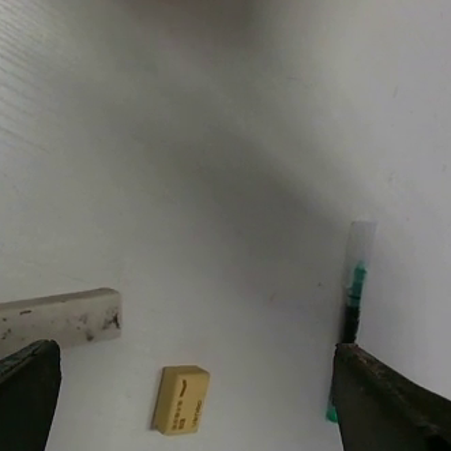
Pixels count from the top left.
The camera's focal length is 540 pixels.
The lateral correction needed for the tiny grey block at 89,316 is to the left.
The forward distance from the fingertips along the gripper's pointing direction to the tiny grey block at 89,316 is 2.0 inches.
